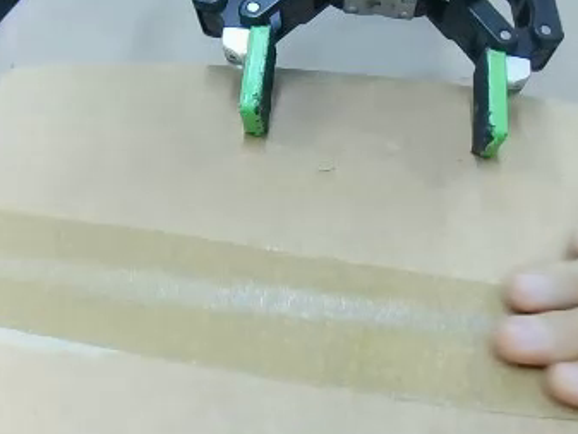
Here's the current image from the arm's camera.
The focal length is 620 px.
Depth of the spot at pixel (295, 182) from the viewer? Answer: About 227 mm.
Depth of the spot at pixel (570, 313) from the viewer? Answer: About 179 mm.
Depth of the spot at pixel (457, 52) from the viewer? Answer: About 464 mm.
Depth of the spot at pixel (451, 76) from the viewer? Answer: About 443 mm.
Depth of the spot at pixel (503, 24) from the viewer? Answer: About 227 mm.
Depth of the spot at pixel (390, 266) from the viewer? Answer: About 202 mm.
